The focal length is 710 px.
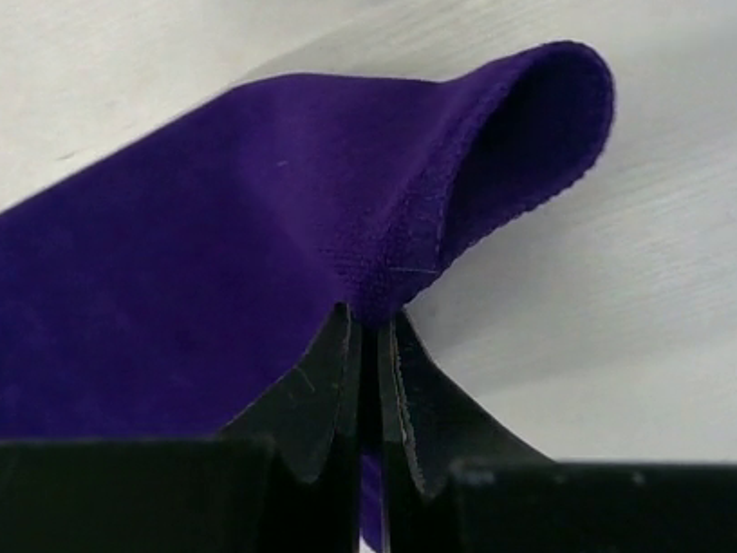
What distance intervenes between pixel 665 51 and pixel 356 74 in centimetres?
12.0

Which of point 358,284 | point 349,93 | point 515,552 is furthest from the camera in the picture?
point 349,93

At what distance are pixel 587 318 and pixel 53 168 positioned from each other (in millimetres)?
248

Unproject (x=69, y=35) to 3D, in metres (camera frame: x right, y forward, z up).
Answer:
(-0.133, 0.310, 0.107)

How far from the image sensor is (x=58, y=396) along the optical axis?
0.347m

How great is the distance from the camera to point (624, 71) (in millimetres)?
268

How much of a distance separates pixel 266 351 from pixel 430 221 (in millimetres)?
189

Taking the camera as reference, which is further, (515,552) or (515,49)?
(515,49)

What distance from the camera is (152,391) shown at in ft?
1.103

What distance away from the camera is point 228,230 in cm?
31.2

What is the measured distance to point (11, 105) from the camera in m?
0.324

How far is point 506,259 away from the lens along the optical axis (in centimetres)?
29.5

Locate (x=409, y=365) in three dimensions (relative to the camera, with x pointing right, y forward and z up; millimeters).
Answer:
(6, 106, -13)

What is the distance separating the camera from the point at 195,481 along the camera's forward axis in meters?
0.034

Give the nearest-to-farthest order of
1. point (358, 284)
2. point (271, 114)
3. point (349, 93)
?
point (358, 284) < point (349, 93) < point (271, 114)

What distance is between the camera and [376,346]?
0.118 meters

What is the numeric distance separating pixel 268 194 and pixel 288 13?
0.247ft

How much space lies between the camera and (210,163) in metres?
0.308

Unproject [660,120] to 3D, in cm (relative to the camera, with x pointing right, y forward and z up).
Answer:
(11.3, 27.0, 6.1)

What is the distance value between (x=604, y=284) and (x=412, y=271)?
173mm

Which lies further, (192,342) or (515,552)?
(192,342)

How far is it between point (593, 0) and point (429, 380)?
217mm

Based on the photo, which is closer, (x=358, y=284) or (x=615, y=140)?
(x=358, y=284)
